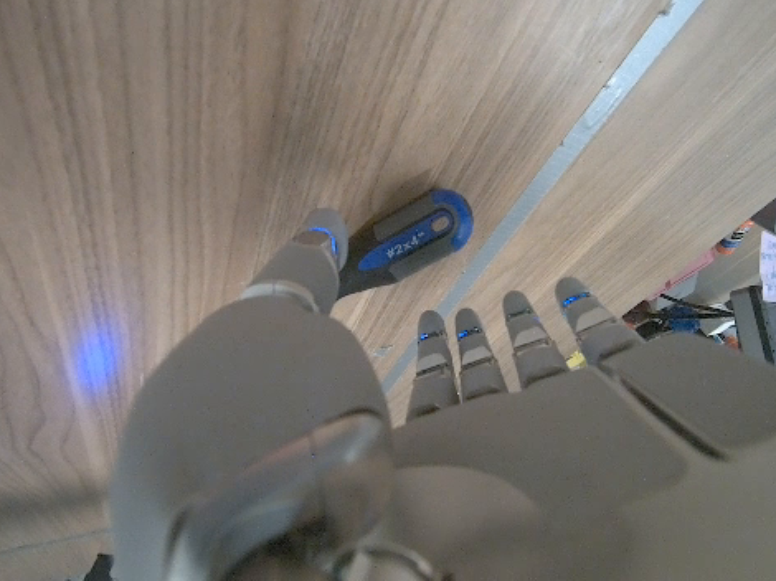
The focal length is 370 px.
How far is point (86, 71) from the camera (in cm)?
12.7
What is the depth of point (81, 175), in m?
0.151
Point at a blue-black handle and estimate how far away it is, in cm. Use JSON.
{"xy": [403, 243], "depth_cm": 19.6}
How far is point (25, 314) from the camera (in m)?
0.195
